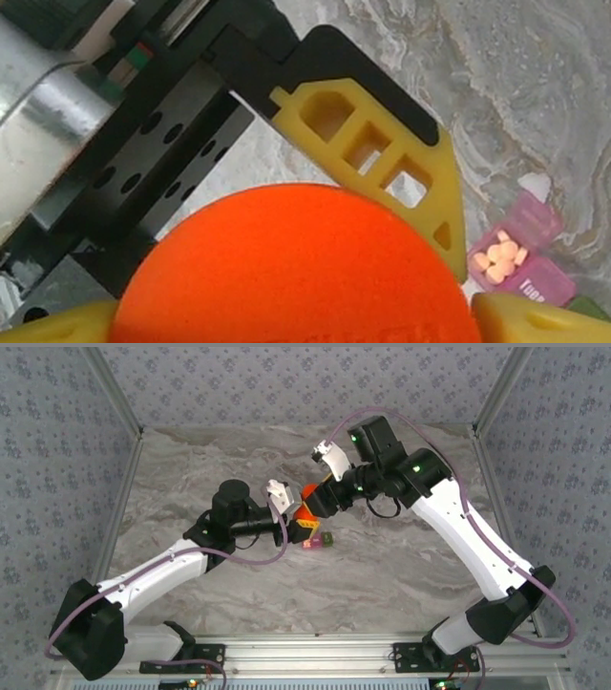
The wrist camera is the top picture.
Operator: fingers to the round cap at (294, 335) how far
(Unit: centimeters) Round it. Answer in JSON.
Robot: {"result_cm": 2}
